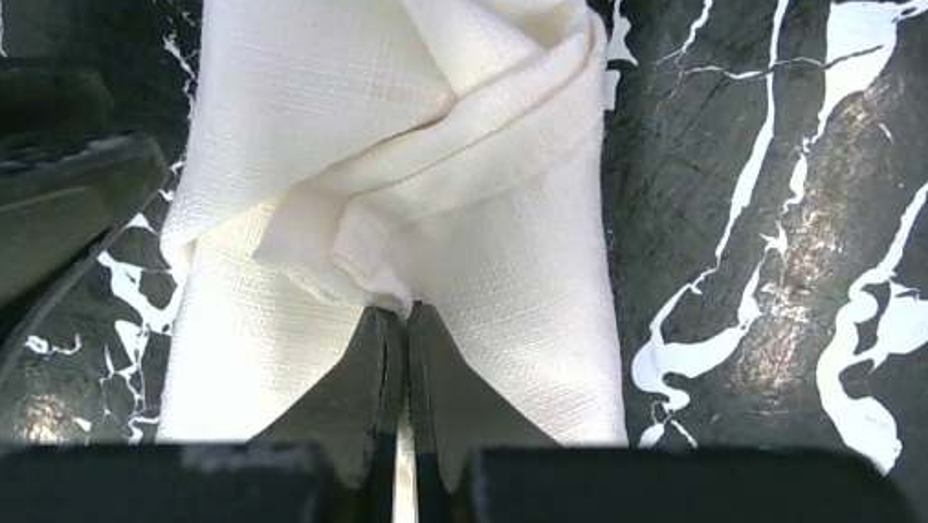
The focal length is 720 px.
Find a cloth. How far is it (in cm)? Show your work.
Location: (397, 122)
Edge pixels: (190, 143), (599, 147)
Span in pixels = √((599 - 190)² + (147 - 143)²) = 409 px
True span ≈ 7.9 cm
Depth = focal length · true span / span in pixels = 720 · 7.9 / 409 = 13.9 cm
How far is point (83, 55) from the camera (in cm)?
15.6
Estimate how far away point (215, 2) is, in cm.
13.1
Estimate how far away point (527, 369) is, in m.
0.146
